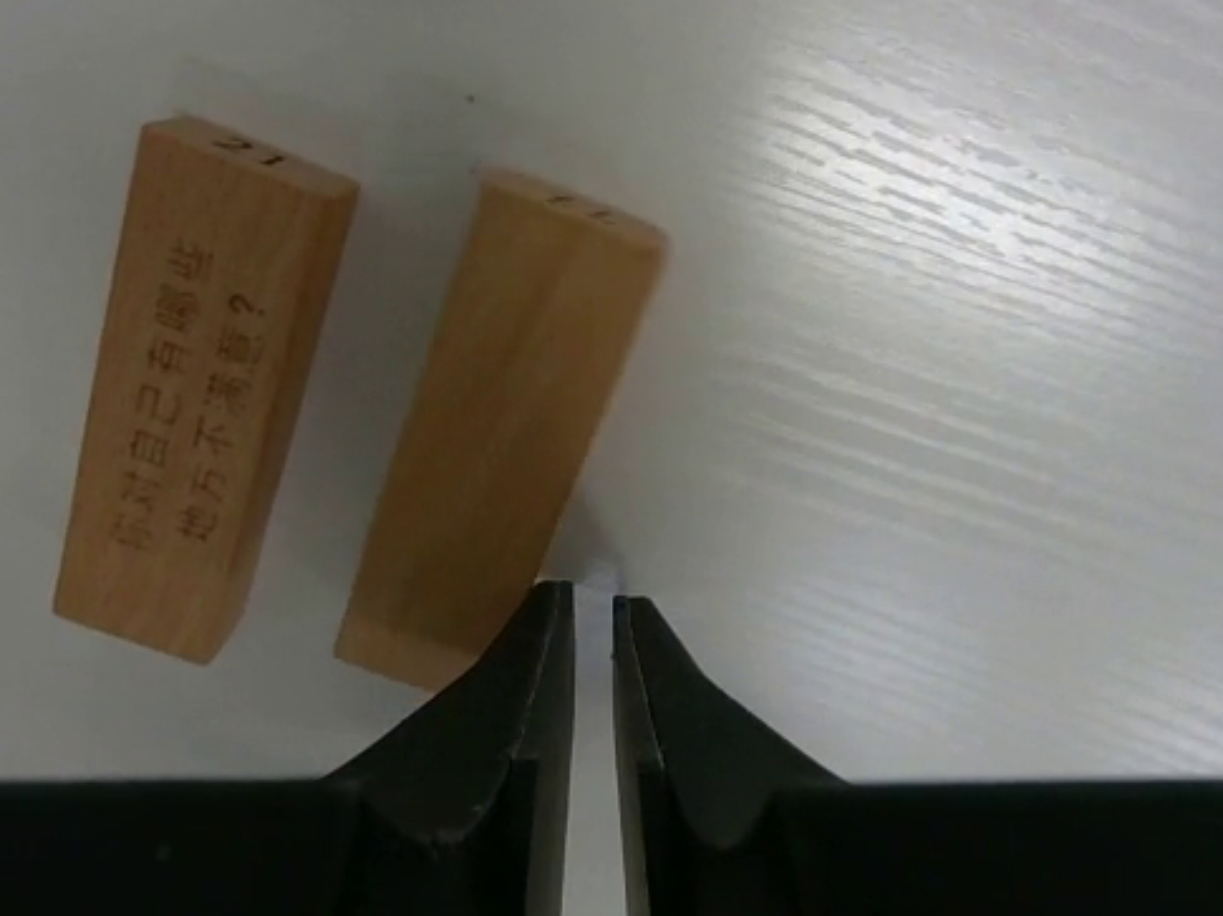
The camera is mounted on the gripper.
Q: If you cut the photo vertically between the plain tan bar at (503, 427) and the engraved tan bar at (208, 389), would the engraved tan bar at (208, 389) be on the right-hand piece?
A: no
Q: Which half of the photo could you skip when looking for the engraved tan bar at (208, 389), right or left?
A: right
